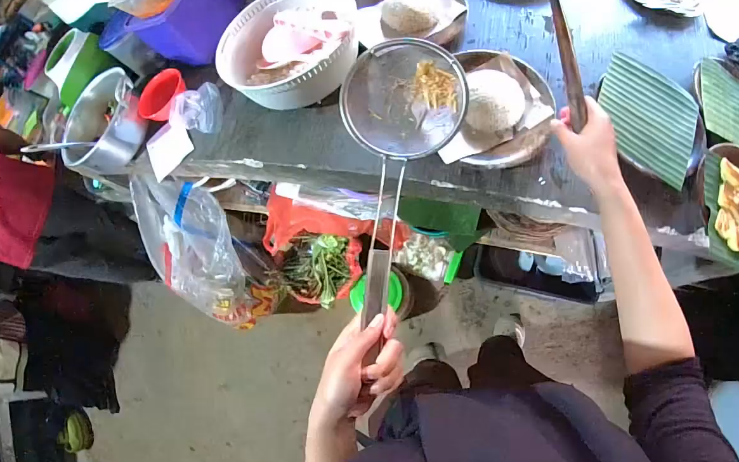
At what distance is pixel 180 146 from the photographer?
2.016ft

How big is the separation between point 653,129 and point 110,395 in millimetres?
2369

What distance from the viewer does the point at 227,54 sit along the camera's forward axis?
520mm

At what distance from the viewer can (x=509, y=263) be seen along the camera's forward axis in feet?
4.141

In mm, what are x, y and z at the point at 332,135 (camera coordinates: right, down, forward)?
(-57, -139, 556)

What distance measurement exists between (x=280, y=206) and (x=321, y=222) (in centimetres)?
11.6

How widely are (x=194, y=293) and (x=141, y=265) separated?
1.617ft

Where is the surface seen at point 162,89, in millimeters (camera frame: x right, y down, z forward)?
(-410, -283, 646)

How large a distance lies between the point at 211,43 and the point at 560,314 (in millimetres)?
1365

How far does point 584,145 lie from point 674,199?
20.3cm

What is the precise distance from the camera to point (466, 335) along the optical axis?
51.90 inches

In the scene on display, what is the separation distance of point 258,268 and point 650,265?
3.759 ft

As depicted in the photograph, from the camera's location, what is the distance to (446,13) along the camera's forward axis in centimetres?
55.3

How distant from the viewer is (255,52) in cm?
55.2

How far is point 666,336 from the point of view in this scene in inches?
11.31

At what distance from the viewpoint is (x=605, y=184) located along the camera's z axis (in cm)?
34.5

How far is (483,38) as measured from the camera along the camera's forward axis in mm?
546

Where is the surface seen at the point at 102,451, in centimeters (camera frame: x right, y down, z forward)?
(-162.7, 115.3, 158.8)
